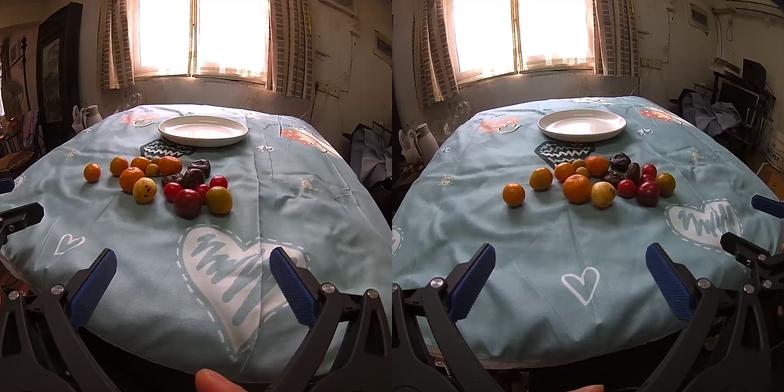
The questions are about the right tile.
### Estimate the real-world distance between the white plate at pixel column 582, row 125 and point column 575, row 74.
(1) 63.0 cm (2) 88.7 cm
(2)

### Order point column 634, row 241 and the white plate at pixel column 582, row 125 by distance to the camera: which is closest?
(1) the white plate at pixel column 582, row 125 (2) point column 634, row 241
(2)

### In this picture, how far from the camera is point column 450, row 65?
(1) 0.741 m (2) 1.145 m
(1)

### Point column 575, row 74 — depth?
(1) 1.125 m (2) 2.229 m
(1)

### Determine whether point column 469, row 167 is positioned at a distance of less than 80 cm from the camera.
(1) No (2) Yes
(2)

